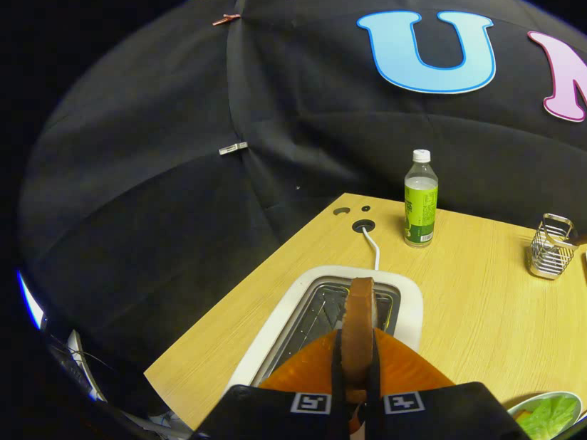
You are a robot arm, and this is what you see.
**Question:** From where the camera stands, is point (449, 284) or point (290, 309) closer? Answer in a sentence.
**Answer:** Pretty sure it's point (290, 309).

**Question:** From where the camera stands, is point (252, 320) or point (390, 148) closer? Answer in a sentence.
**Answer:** Pretty sure it's point (252, 320).

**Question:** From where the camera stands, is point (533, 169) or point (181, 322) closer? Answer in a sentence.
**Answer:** Pretty sure it's point (533, 169).

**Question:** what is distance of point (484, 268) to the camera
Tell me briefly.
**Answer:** Approximately 30.4 cm.

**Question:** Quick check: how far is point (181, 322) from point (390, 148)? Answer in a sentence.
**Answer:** I get 90.0 cm.

